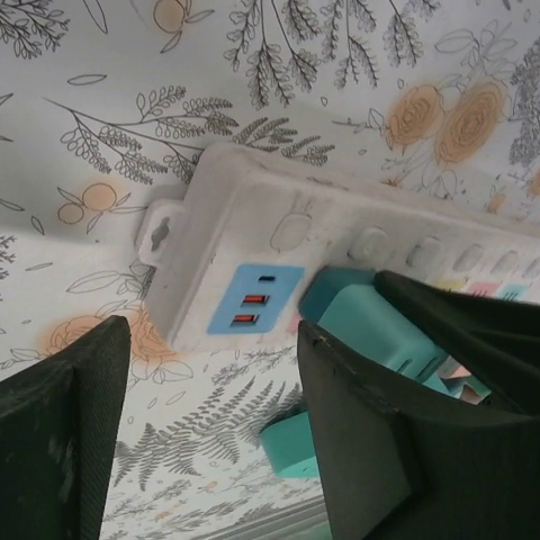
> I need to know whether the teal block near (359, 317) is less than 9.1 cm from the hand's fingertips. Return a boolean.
true
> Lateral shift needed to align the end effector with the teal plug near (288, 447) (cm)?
right: 5.5
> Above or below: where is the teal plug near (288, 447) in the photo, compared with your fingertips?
below
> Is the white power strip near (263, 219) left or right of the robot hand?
right
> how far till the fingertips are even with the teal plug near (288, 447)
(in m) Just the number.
0.023
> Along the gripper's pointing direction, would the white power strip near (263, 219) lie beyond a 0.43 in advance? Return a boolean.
true
